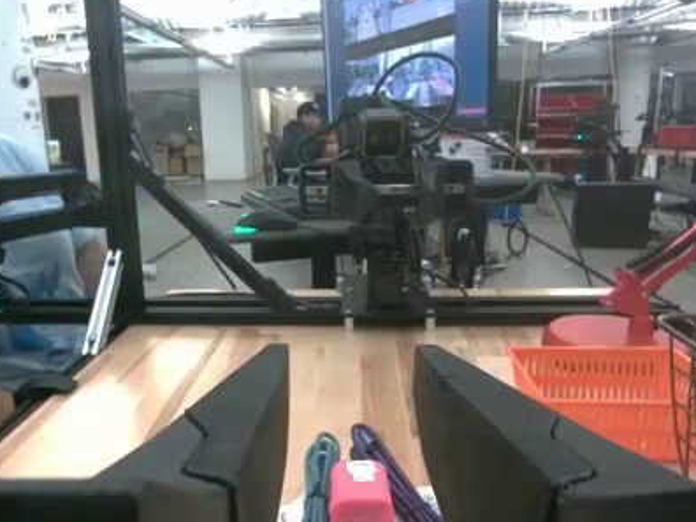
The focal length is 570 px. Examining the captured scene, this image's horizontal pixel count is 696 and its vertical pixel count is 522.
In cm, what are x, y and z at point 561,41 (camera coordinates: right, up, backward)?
(148.3, 153.7, -413.8)

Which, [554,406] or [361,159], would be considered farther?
[361,159]

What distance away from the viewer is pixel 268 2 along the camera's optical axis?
154.20 inches

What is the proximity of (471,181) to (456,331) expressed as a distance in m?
0.211

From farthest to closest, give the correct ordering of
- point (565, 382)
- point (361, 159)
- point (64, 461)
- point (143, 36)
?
point (143, 36)
point (361, 159)
point (565, 382)
point (64, 461)

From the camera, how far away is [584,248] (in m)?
3.846

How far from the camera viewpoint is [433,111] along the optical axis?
1.158 metres

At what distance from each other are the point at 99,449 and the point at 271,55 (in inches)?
153.29

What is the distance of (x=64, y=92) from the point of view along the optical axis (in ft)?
12.408

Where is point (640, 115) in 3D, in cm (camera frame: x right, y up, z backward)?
(207.4, 104.0, -425.6)

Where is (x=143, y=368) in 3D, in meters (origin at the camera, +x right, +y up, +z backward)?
(-0.232, -0.121, -0.628)

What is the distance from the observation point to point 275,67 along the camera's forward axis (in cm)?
401.3

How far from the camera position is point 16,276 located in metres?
0.832

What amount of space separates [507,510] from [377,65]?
131.0 centimetres

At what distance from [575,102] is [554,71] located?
0.897 ft

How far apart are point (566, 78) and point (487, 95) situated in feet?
11.645

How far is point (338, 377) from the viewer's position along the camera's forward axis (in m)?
0.612

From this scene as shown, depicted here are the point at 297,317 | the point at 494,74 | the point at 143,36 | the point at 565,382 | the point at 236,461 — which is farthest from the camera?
the point at 143,36

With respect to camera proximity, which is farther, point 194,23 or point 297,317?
point 194,23

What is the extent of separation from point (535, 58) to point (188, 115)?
8.141 ft

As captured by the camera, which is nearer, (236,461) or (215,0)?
(236,461)

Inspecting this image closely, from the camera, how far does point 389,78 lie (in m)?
1.251

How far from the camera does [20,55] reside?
3.298 meters
